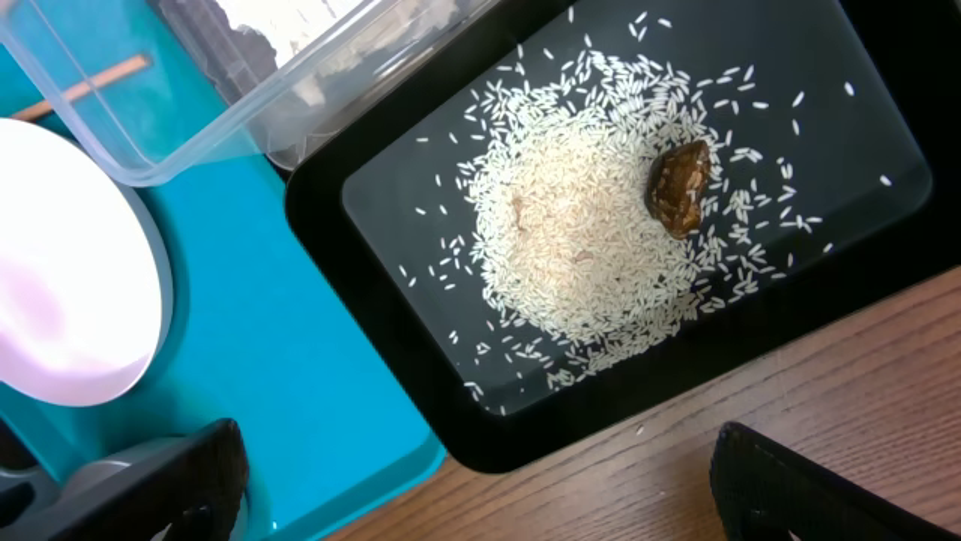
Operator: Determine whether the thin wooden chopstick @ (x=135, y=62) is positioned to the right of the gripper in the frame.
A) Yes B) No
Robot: B
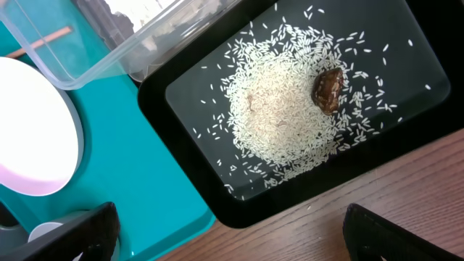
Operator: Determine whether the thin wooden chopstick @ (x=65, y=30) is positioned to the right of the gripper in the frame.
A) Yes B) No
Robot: B
